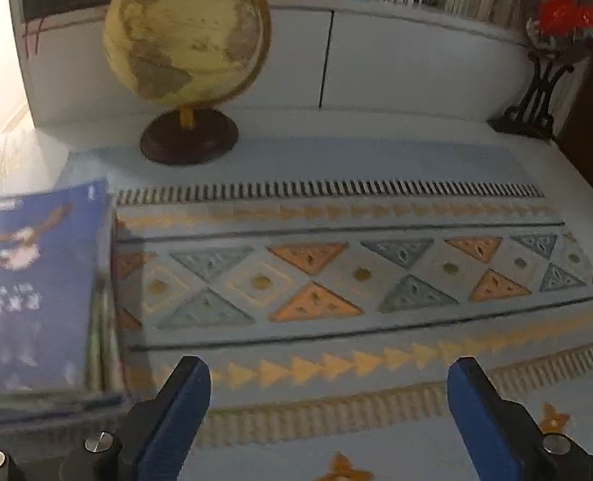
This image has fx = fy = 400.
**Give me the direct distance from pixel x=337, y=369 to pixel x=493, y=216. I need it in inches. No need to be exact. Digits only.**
12

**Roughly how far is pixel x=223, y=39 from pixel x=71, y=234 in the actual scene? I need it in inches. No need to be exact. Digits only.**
10

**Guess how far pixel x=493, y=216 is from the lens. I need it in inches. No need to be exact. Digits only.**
19

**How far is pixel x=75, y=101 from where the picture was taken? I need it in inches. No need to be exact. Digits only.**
22

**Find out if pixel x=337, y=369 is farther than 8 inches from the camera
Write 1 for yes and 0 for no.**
1

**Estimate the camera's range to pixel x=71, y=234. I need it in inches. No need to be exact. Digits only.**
12

